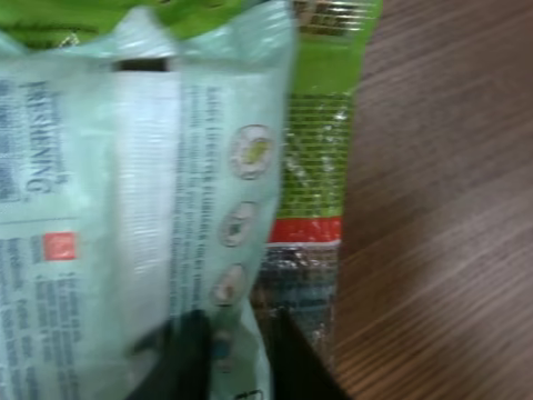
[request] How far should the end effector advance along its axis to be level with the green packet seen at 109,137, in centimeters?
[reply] About 1.0 cm, forward only.
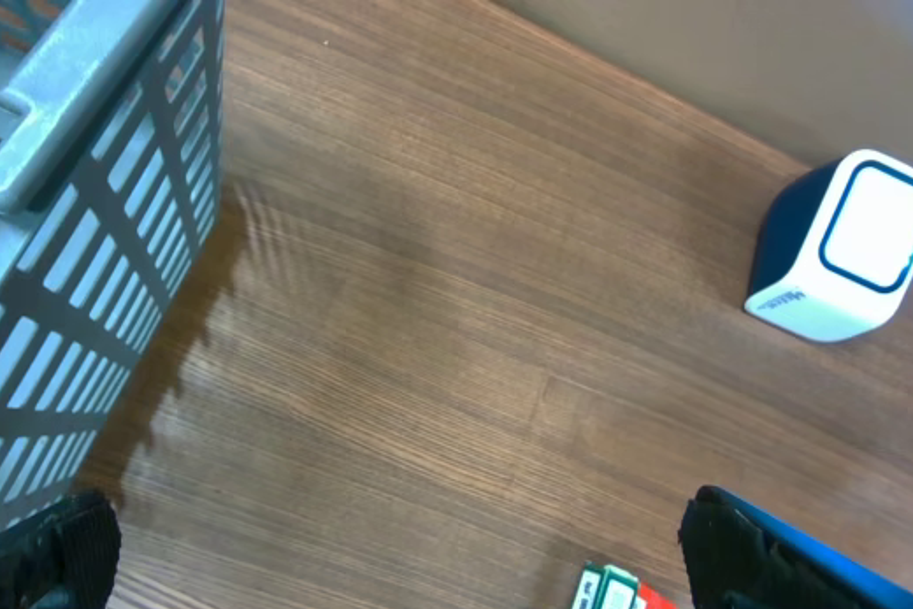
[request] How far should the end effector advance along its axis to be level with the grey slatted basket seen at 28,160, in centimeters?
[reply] About 3.6 cm, forward only.
